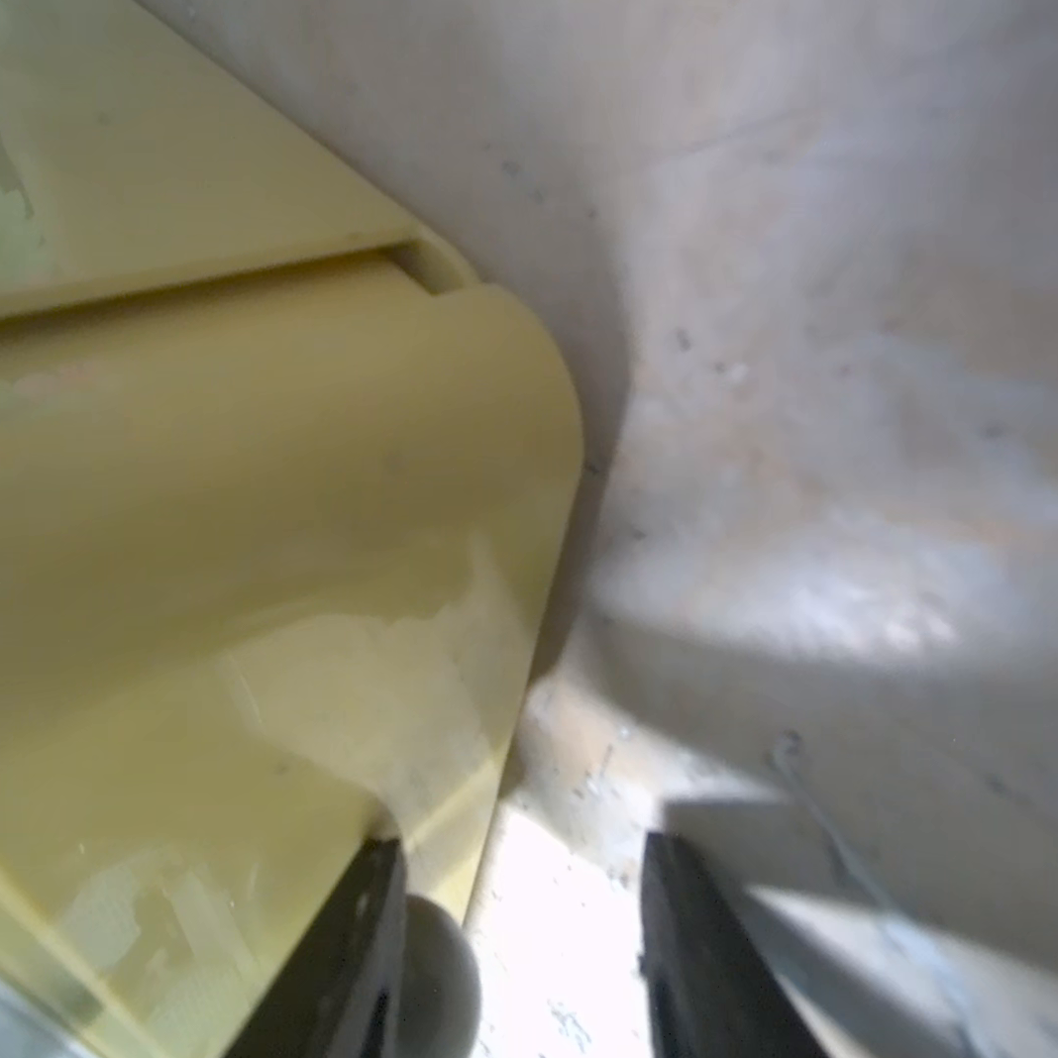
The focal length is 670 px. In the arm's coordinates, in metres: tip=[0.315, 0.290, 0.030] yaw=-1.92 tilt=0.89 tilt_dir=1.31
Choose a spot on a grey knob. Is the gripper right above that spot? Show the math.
Grey knob: pixel (438, 989)
Where the gripper would land: (603, 797)
Error right in the image ≈ -0.002 m
Error up in the image ≈ -0.016 m
Image right, in the arm's axes = (cos(yaw), sin(yaw)) = (cos(-1.92), sin(-1.92)) = (-0.342, -0.940)
Image up, in the arm's axes = (-sin(yaw), cos(yaw)) = (0.940, -0.342)
Move = error right * image right + error up * image up = -0.002 * (-0.342, -0.940) + (-0.016) * (0.940, -0.342) = (-0.014, 0.007) m
Goal = tip + move = (0.315, 0.290) + (-0.014, 0.007) = (0.301, 0.297) m
Distance to move = sqrt((-0.014)^2 + 0.007^2) = 0.016 m
Lined up (within 0.02 m)? 0.016 < 0.02, so yes
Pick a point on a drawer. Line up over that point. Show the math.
Drawer: pixel (140, 536)
Where the gripper would land: (603, 797)
Error right in the image ≈ -0.007 m
Error up in the image ≈ 0.063 m
Image right, in the arm's axes = (cos(yaw), sin(yaw)) = (cos(-1.92), sin(-1.92)) = (-0.342, -0.940)
Image up, in the arm's axes = (-sin(yaw), cos(yaw)) = (0.940, -0.342)
Move = error right * image right + error up * image up = -0.007 * (-0.342, -0.940) + 0.063 * (0.940, -0.342) = (0.062, -0.015) m
Goal = tip + move = (0.315, 0.290) + (0.062, -0.015) = (0.377, 0.275) m
Distance to move = sqrt(0.062^2 + (-0.015)^2) = 0.064 m
Lined up before the move (within 0.02 m)? 0.064 >= 0.02, so no
